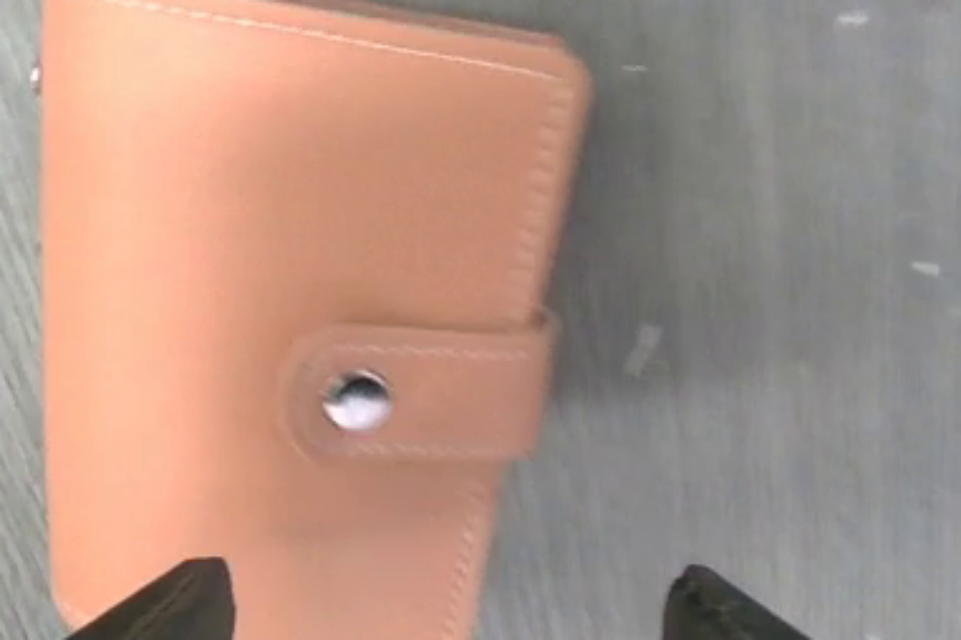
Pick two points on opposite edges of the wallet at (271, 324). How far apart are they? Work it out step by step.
Actual size: about 7.5 cm
Edges: (45, 292), (549, 364)
Size in the image = sqrt((549 - 45)^2 + (364 - 292)^2) = 509 px
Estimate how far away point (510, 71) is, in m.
0.146
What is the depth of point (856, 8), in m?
0.167
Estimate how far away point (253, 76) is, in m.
0.142
